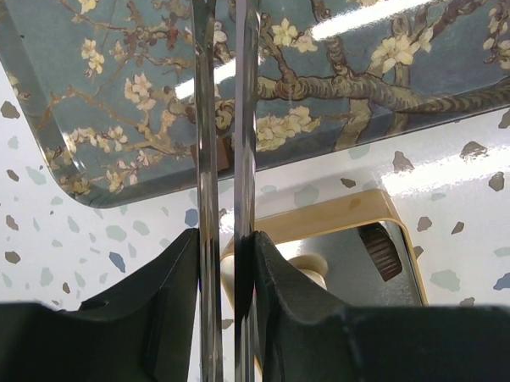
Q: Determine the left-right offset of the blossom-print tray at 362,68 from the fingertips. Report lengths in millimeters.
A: Right by 79 millimeters
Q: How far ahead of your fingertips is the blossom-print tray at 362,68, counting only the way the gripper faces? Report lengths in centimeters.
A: 10 centimeters
